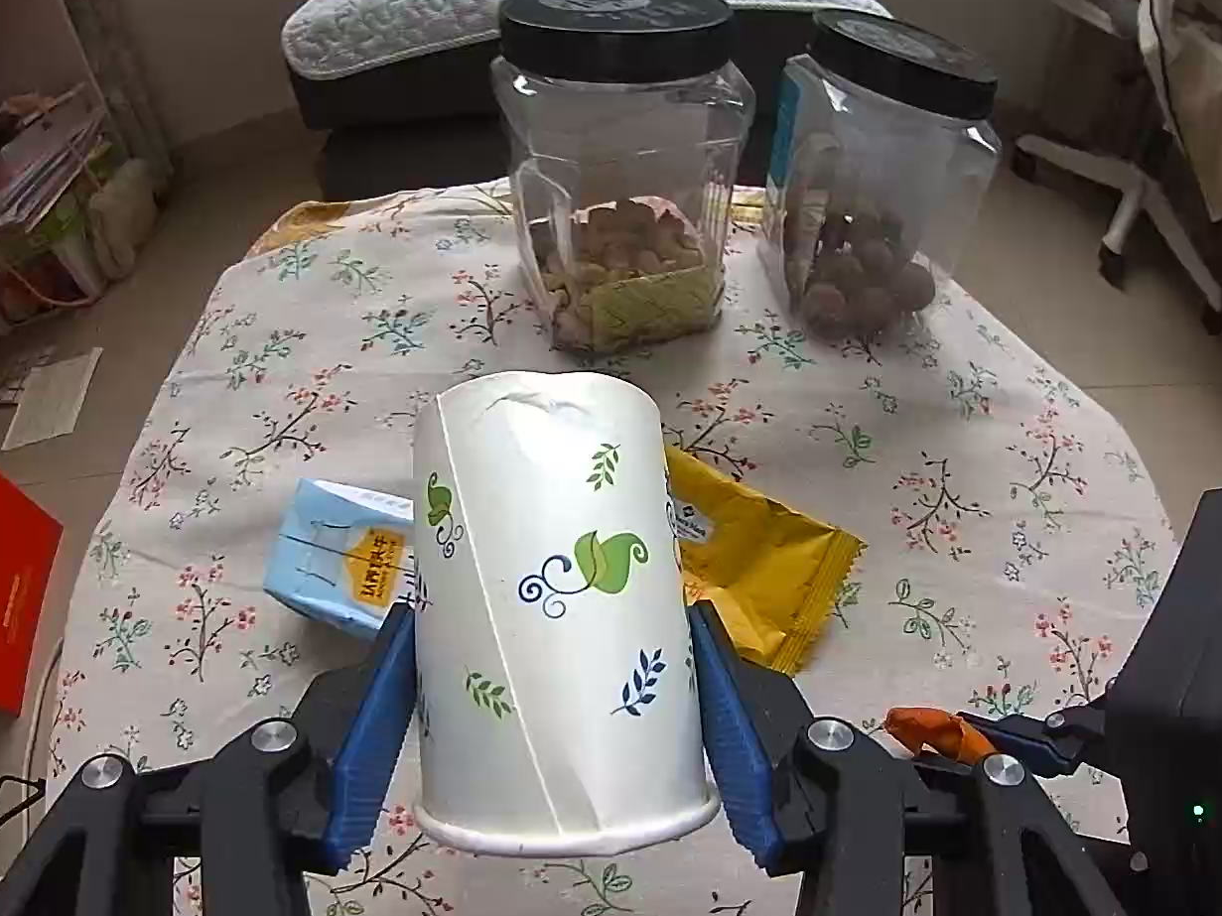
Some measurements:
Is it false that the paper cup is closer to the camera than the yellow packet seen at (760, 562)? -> no
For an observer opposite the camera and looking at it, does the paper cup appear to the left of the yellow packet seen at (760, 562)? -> no
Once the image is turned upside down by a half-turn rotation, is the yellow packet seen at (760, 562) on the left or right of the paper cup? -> left
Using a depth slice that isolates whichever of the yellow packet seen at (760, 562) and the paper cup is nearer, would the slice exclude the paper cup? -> no
